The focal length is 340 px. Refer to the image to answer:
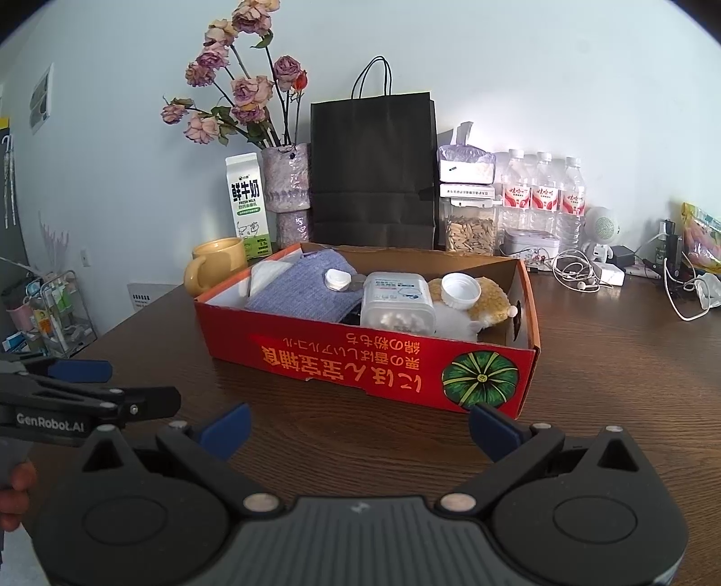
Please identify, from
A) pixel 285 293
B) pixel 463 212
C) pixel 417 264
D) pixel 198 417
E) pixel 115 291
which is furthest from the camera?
pixel 115 291

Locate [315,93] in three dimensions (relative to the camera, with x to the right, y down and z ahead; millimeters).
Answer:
(-107, -542, 645)

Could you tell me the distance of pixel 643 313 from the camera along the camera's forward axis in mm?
396

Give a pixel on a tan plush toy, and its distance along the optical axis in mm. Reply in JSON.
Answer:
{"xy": [491, 302], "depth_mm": 340}

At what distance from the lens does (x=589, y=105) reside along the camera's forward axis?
47.2 cm

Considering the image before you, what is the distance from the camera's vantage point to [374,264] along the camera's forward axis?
0.47 m

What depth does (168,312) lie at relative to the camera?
0.49 meters

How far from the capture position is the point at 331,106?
1.869 ft

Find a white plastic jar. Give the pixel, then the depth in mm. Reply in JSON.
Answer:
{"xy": [397, 302], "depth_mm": 277}

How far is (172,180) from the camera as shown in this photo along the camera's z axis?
0.87m

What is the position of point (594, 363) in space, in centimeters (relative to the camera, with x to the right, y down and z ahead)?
(25.7, 4.2, 30.4)

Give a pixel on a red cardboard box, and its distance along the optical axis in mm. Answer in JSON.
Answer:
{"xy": [361, 361], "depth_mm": 273}

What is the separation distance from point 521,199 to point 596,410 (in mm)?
490

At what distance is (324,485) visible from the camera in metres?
0.21

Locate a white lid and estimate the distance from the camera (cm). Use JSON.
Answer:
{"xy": [460, 291], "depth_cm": 32.2}

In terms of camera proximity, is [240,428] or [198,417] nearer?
[240,428]

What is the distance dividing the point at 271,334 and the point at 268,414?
7.1 cm

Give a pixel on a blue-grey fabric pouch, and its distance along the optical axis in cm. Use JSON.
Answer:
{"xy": [302, 289], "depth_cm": 34.2}

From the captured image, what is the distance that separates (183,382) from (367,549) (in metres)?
0.34

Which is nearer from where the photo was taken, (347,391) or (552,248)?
(347,391)

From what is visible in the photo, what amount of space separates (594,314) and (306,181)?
1.960ft

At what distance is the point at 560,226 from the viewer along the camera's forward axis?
0.59 metres
